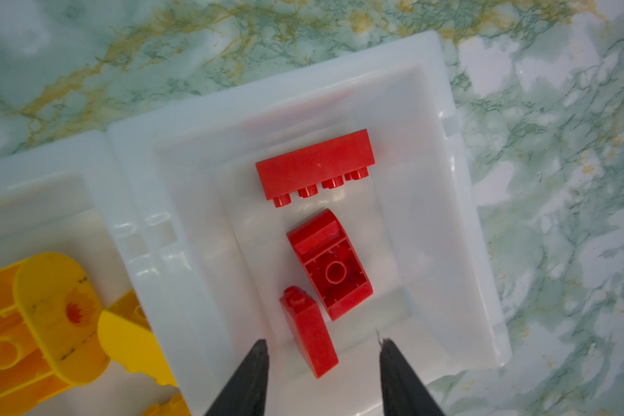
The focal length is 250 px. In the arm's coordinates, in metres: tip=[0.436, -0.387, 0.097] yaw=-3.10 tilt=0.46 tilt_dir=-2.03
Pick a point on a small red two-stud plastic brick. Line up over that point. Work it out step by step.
Small red two-stud plastic brick: at (300, 308)
Where the gripper would land: (295, 287)
Error right in the picture: about 0.001 m
Error up in the picture: about -0.006 m
Picture right, in the arm's axes = (cos(yaw), sin(yaw)) = (cos(-3.10), sin(-3.10)) = (-0.999, -0.042)
Picture up, in the arm's axes = (-sin(yaw), cos(yaw)) = (0.042, -0.999)
Move = error right * picture right + error up * picture up = 0.001 * (-0.999, -0.042) + (-0.006) * (0.042, -0.999) = (-0.001, 0.006) m
Goal = tip + move = (0.436, -0.387) + (-0.001, 0.006) = (0.435, -0.381) m
Length of the move = sqrt((-0.001)^2 + 0.006^2) = 0.006 m
Lined up to begin with (within 0.02 m)? 0.006 < 0.02, so yes
